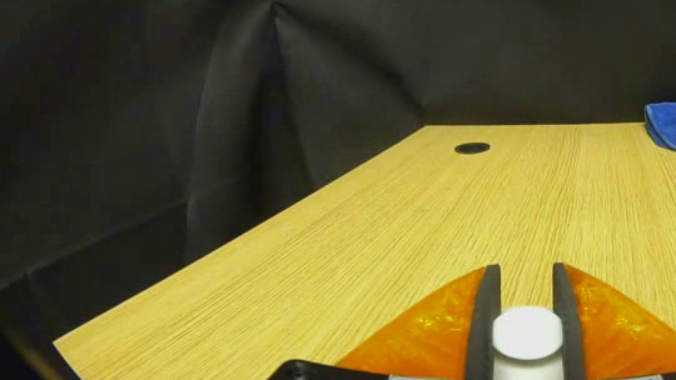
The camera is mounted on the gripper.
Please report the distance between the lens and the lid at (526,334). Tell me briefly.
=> Roughly 0.102 meters.
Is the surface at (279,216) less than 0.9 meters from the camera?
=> Yep.
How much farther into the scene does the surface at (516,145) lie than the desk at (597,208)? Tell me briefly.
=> Close to 0.218 meters.
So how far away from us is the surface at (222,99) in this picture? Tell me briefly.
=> Somewhere near 0.627 meters.
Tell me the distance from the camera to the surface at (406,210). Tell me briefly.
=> Approximately 0.423 meters.
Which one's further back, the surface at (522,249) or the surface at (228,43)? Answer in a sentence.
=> The surface at (228,43), it's more distant.
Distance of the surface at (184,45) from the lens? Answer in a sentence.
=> It's roughly 0.553 meters from the lens.
